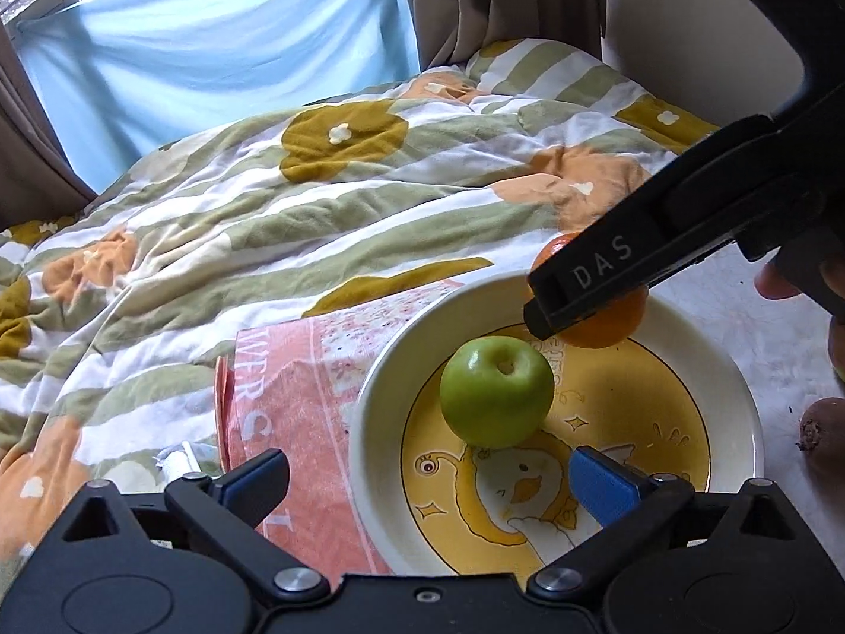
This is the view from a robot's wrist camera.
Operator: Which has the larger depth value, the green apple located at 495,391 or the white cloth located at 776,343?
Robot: white cloth
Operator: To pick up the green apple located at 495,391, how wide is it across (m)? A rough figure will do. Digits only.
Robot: 0.05
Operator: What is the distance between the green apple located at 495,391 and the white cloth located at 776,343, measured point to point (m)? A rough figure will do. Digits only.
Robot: 0.22
